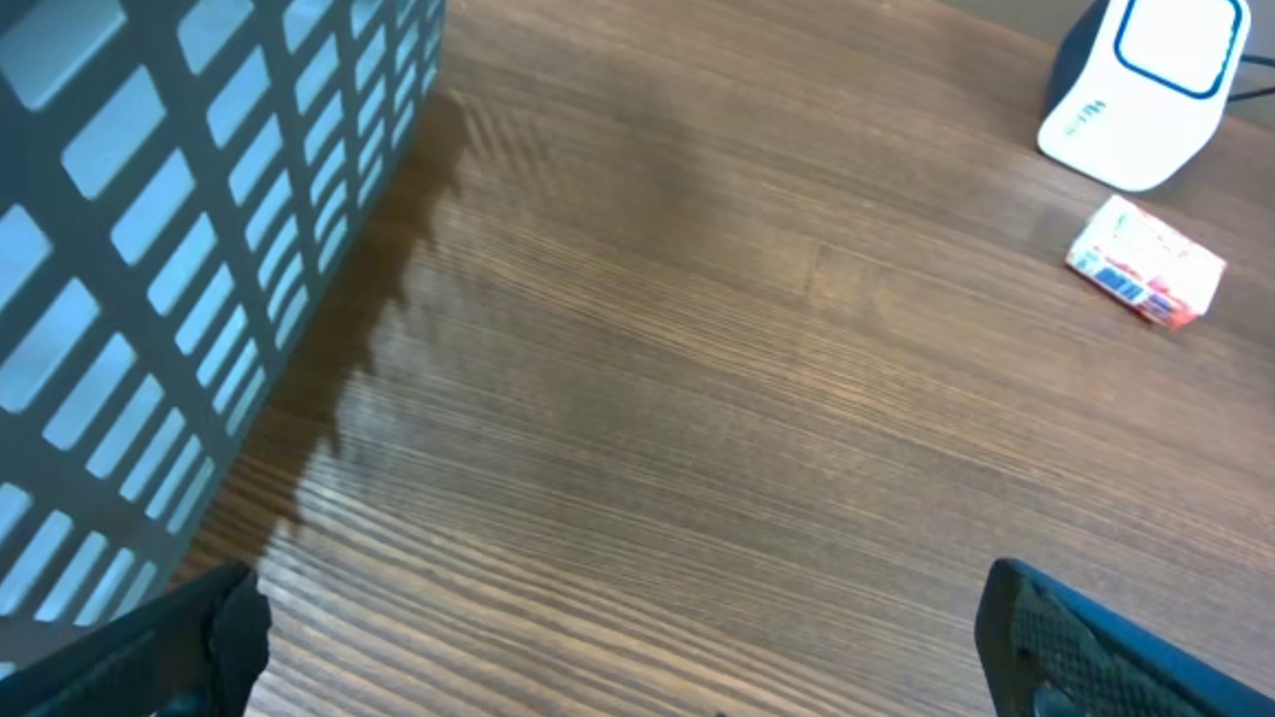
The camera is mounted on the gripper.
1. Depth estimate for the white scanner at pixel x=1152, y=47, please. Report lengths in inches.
Approx. 17.6 inches
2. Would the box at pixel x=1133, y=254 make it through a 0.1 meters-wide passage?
Yes
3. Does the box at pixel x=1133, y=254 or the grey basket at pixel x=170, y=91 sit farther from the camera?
The box
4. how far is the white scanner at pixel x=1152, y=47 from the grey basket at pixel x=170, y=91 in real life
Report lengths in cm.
Approx. 54.4 centimeters
